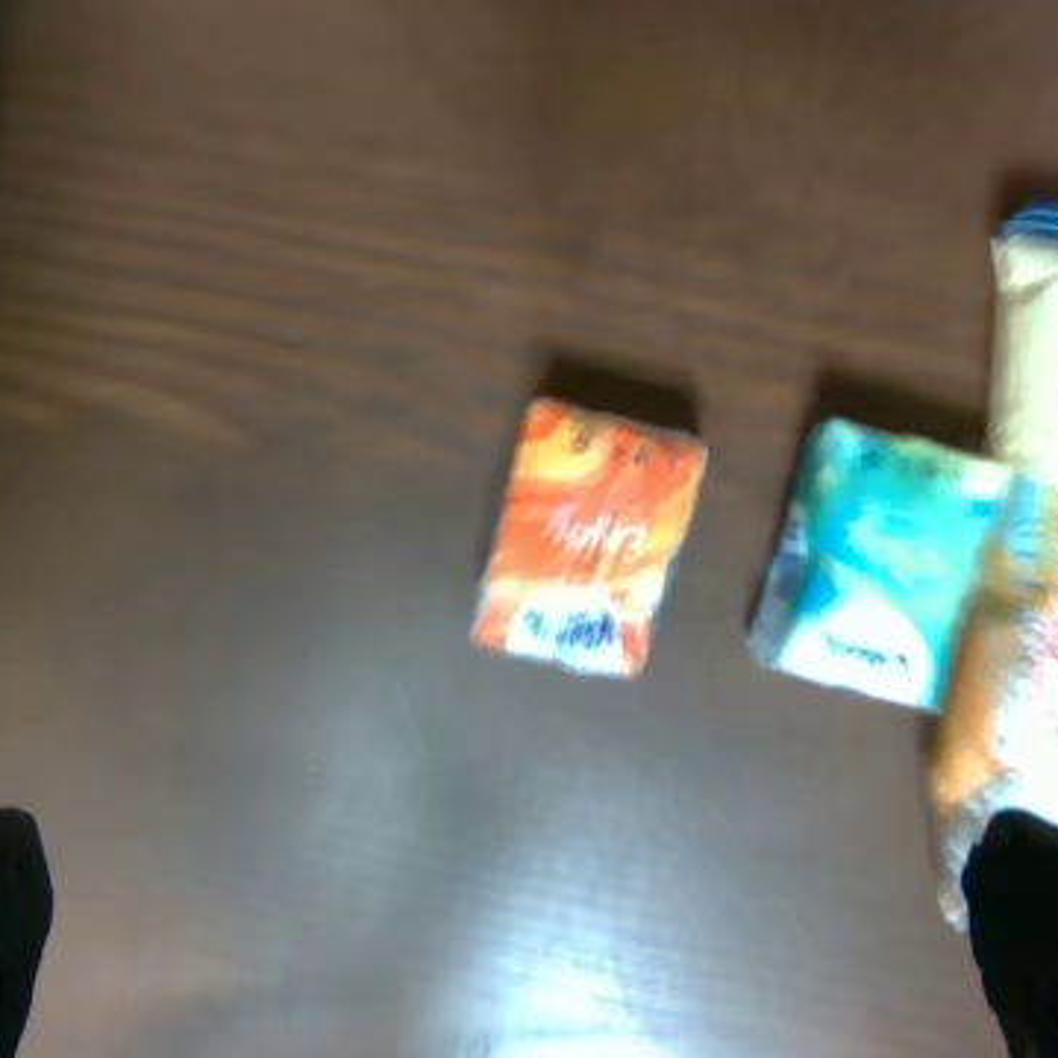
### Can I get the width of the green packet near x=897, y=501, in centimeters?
5.3 centimeters

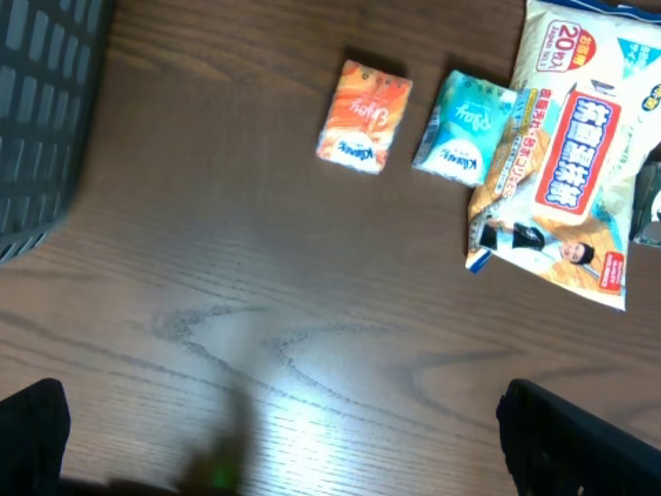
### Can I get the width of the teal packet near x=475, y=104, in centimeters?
5.1 centimeters

